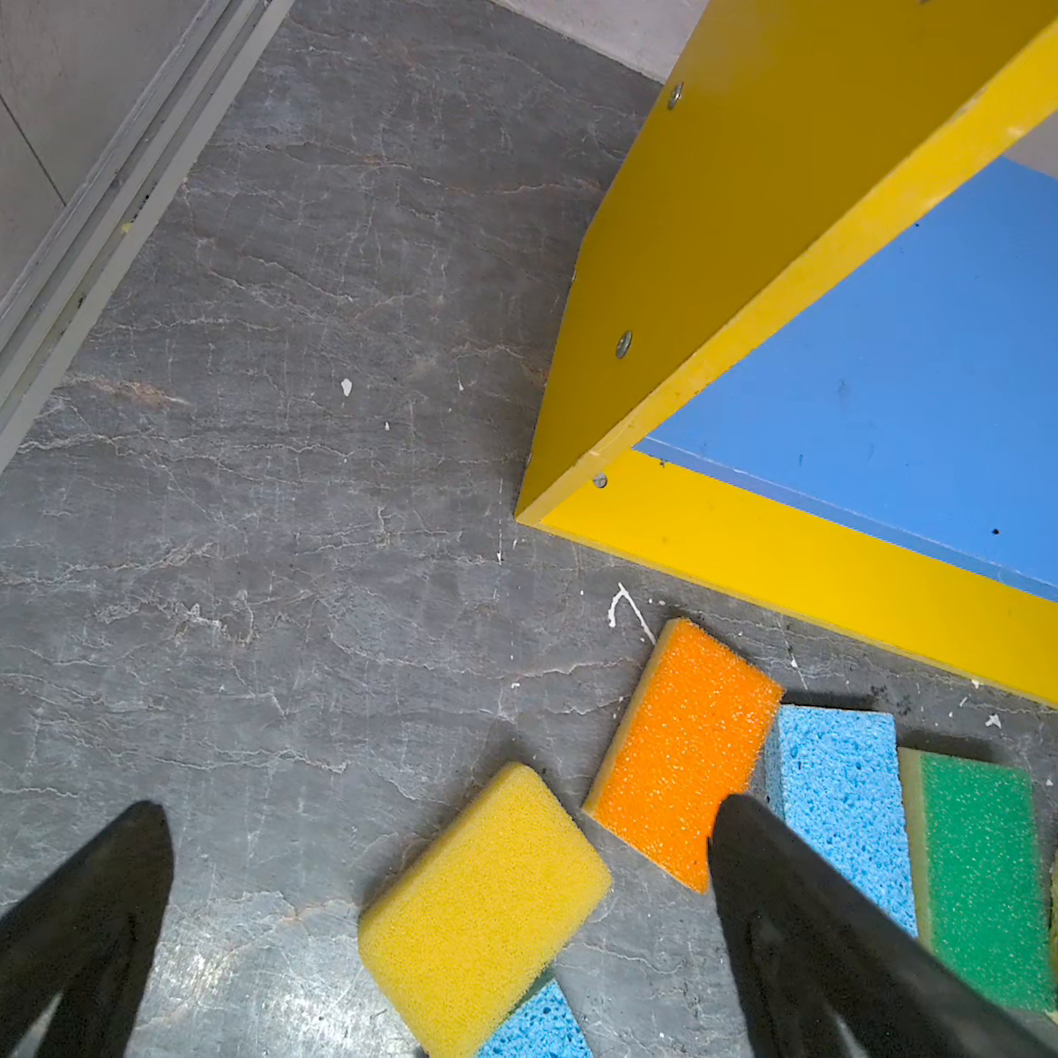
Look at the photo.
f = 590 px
Which way, left or right, would the thick yellow sponge at 507,883 travel in the picture if someone kicked it straight away from the bright green sponge at 965,799?
A) right
B) left

B

Pushing the thick yellow sponge at 507,883 over toward the orange sponge at 701,714: left or right, camera view?
A) left
B) right

B

To guide a person at the camera from the orange sponge at 701,714 to the bright green sponge at 965,799, do I say go left or right?
A) left
B) right

B

